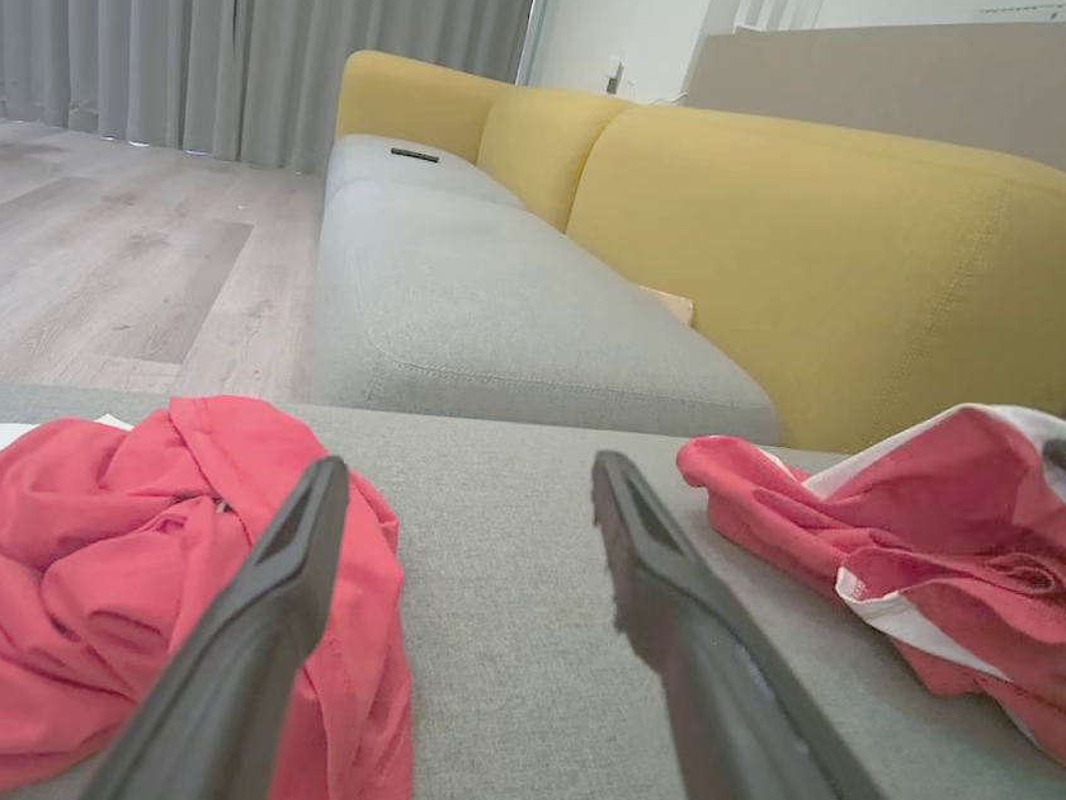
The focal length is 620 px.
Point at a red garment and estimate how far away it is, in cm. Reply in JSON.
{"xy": [937, 533], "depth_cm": 30.8}
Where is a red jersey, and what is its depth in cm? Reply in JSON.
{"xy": [33, 558], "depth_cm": 21.3}
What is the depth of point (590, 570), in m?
0.320
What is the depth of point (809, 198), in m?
0.846
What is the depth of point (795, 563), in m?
0.338
